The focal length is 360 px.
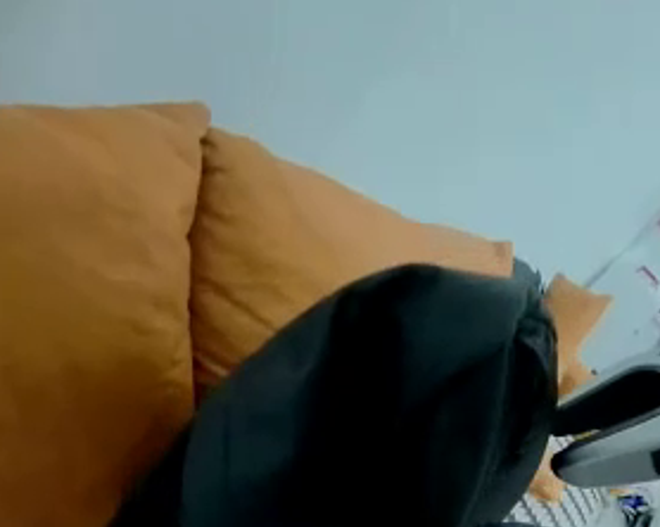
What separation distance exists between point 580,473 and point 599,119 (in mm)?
783

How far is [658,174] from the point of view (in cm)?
93.4

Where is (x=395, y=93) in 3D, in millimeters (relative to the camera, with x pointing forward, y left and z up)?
(448, -75, 217)

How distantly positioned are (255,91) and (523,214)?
2.105 feet

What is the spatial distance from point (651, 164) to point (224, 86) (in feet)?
3.99

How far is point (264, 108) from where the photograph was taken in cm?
40.6

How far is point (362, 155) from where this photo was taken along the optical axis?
49.1cm

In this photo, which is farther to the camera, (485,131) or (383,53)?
(485,131)

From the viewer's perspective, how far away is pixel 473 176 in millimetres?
608

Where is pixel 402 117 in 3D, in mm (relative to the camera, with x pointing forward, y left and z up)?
(475, -90, 198)

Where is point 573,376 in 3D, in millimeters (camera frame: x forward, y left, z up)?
(804, -669, -288)

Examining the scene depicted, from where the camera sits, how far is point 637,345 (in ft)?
3.68

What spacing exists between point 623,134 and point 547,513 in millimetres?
919

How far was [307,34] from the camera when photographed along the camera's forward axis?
1.201ft

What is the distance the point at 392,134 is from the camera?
0.49 m

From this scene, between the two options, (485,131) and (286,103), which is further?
(485,131)

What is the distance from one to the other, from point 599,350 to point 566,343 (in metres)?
0.69

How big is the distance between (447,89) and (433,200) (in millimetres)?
191

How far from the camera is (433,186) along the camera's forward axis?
1.921ft

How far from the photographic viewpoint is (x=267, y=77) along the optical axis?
1.259 feet
